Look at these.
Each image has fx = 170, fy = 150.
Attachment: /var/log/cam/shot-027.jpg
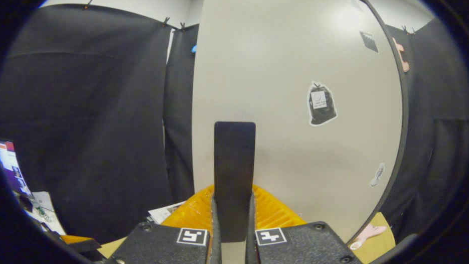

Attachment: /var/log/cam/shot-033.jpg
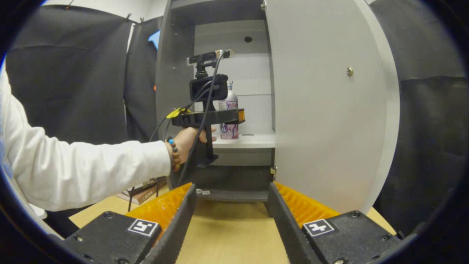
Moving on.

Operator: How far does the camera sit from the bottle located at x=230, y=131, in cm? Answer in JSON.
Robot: {"value_cm": 46}
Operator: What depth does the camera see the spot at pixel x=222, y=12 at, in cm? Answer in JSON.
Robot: {"value_cm": 49}
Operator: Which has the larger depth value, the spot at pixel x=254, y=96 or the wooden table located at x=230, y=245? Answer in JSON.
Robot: {"value": "spot at pixel x=254, y=96"}
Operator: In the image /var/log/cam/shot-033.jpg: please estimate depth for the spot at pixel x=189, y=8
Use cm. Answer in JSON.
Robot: {"value_cm": 41}
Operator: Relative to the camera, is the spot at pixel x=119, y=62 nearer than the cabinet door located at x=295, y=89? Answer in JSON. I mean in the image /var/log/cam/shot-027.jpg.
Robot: {"value": false}
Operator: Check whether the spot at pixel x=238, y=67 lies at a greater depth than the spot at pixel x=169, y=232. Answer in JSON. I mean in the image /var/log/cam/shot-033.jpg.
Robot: {"value": true}
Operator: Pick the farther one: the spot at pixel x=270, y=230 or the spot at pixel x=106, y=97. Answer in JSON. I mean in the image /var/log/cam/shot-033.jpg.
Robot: {"value": "spot at pixel x=106, y=97"}
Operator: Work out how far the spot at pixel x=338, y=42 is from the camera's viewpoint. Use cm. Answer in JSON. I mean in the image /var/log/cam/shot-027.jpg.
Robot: {"value_cm": 12}
